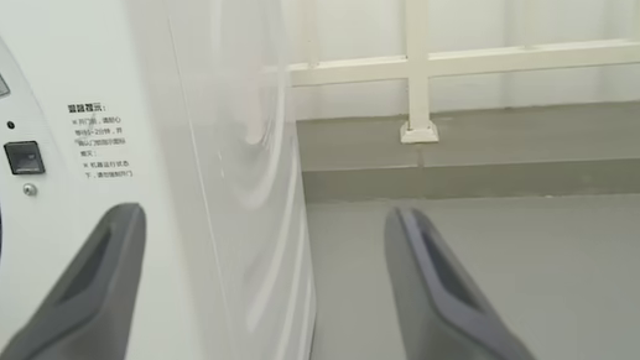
Operator: Of the two, the surface at column 260, row 56 and the surface at column 222, row 304, which is closest to the camera? Return JSON.
Robot: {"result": "surface at column 222, row 304"}
Operator: Which is at less depth: the surface at column 303, row 26 or the surface at column 185, row 51? Return JSON.
Robot: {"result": "surface at column 185, row 51"}
Operator: Who's closer to the camera, the surface at column 326, row 116 or the surface at column 394, row 170? Return JSON.
Robot: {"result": "surface at column 394, row 170"}
Operator: Distance, the surface at column 385, row 56 to the surface at column 185, row 51? Report lengths in metres. A rough figure will do. Return JSON.
Robot: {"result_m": 1.0}
